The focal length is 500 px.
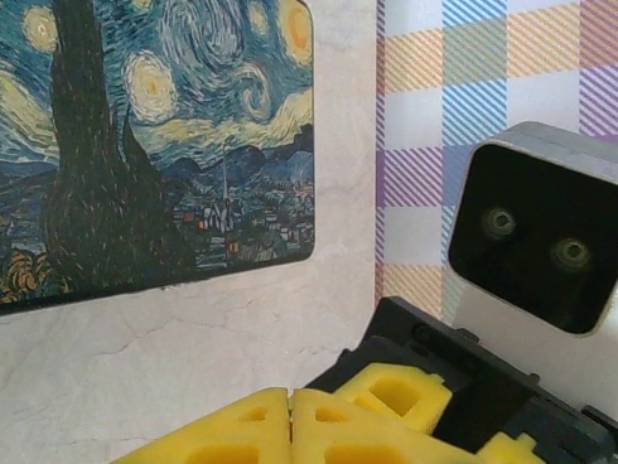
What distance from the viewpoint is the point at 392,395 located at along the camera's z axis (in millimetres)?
124

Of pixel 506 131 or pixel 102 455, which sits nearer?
pixel 506 131

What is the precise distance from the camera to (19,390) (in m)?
0.250

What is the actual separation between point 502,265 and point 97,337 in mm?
247

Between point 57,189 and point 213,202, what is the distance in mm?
91

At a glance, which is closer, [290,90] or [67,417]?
[67,417]

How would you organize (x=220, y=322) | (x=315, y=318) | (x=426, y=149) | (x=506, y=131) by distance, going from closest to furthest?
1. (x=506, y=131)
2. (x=220, y=322)
3. (x=315, y=318)
4. (x=426, y=149)

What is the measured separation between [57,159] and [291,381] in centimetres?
38.0

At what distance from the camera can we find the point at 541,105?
679mm

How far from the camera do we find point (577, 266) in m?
0.117

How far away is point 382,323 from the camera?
157 mm

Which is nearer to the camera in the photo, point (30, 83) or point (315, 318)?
point (30, 83)

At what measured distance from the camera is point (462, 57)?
726 millimetres

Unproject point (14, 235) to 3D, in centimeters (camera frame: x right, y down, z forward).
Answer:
(-9.9, 0.1, 16.2)

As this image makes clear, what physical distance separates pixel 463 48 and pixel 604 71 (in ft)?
0.606

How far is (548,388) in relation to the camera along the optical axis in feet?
0.478

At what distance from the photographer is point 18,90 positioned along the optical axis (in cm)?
16.2

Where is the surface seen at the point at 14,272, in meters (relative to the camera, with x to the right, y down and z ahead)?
(-0.099, 0.014, 0.162)

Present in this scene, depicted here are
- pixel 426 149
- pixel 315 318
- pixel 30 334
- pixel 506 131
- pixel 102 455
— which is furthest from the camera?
pixel 426 149

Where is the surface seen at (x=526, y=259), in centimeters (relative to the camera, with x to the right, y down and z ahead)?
(5.4, 0.7, 12.5)

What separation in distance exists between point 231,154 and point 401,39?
0.589 meters

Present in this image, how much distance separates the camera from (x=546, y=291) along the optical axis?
0.411ft

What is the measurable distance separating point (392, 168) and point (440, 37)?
20.5cm
